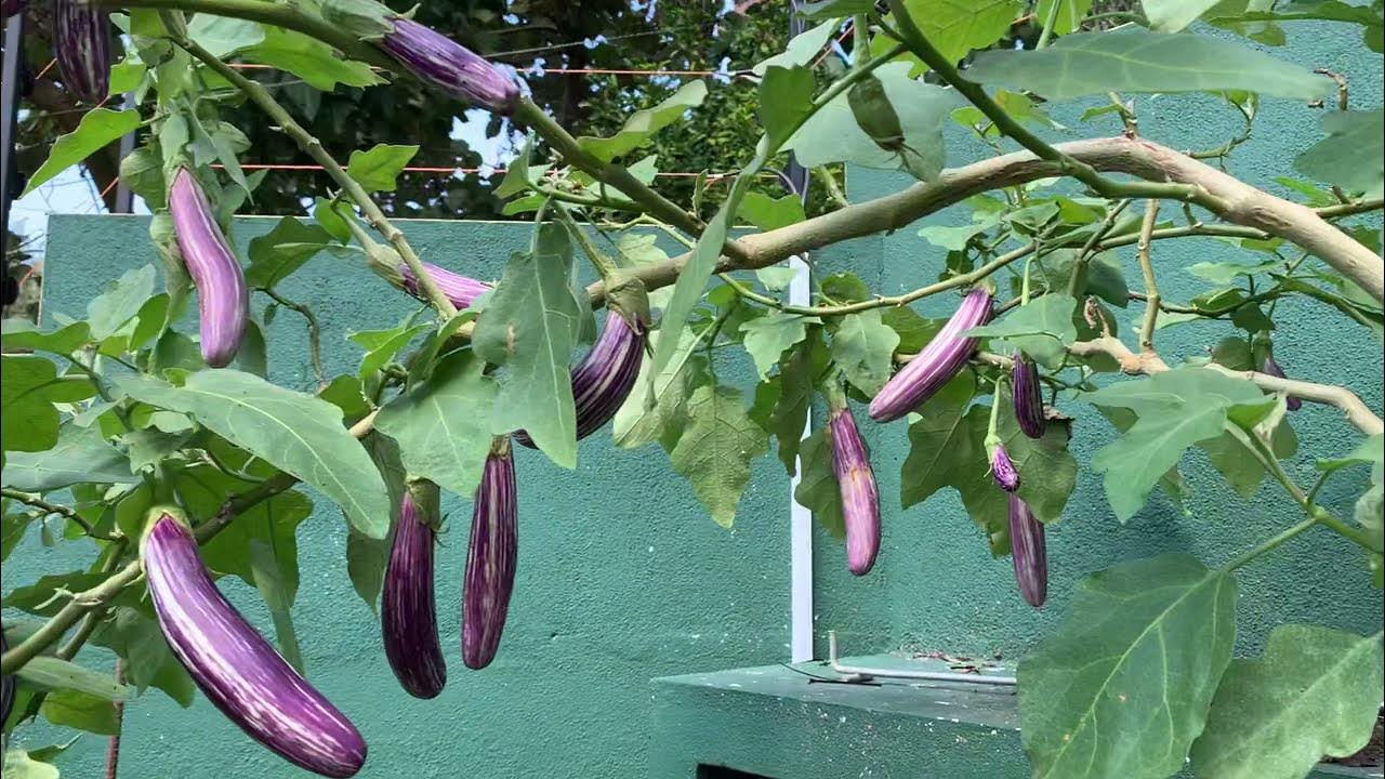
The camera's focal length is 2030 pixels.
Query: Longest side of the green leaf located at (x=1144, y=67) — how long? [centimeters] No need to be exact. Don't use digits.
Result: twenty centimetres
Query: Longest side of the purple striped eggplant located at (x=241, y=660) — how long? [centimeters] No need to be exact. Don't use digits.
Result: seventeen centimetres
Query: Before I pick it up, is the purple striped eggplant located at (x=241, y=660) wider than 1.8 centimetres? (yes/no)
Result: yes
Query: From where this photo was taken, how far away is the purple striped eggplant located at (x=241, y=660)? [centimeters] No need to be exact. Don't use digits.
Result: one hundred twelve centimetres
Query: Say which is more distant from the camera: the plant branch located at (x=329, y=167) or the green leaf located at (x=1144, y=67).
Result: the plant branch
